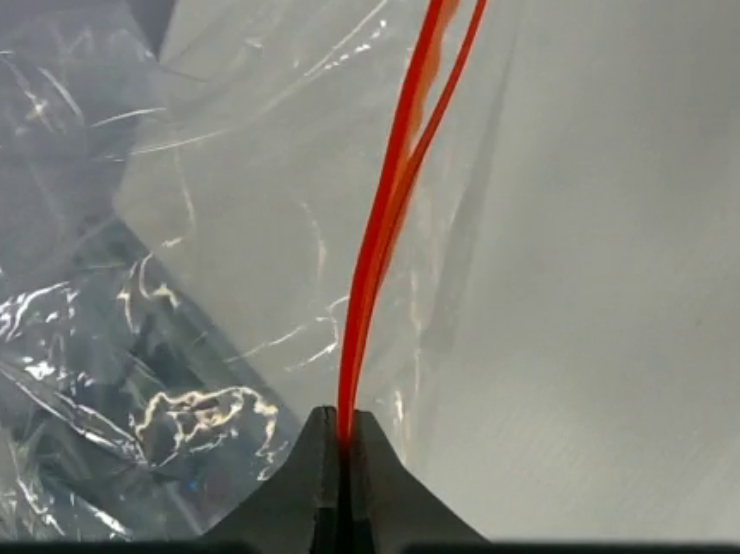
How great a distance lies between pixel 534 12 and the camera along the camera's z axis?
38.6 cm

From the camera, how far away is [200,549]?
0.112ft

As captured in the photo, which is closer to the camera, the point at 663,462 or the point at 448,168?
the point at 663,462

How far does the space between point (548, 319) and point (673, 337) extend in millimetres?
66

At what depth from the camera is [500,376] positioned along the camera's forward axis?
0.387 metres

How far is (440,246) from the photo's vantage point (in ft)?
1.379

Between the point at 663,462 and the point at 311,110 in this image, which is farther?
the point at 311,110

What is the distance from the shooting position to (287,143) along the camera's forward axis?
19.33 inches

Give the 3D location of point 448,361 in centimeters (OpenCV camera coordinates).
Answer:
(4.8, 5.2, 41.1)

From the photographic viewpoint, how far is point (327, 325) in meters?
0.472

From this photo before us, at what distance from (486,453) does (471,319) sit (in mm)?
79

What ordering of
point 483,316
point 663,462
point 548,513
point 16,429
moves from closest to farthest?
1. point 663,462
2. point 548,513
3. point 483,316
4. point 16,429

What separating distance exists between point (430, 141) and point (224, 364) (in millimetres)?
218

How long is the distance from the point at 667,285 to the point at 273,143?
28.8cm

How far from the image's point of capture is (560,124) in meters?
0.371

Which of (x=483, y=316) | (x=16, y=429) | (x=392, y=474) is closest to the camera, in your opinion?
(x=392, y=474)

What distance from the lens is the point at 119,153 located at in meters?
0.525

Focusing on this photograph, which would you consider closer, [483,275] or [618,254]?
[618,254]

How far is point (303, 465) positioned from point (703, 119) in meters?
0.293

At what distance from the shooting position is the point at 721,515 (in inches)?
11.98

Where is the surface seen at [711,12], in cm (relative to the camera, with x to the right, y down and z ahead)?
(15.8, -12.2, 32.4)

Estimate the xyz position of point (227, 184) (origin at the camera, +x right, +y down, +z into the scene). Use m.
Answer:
(-0.106, -0.068, 0.502)

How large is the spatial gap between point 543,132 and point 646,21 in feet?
0.233
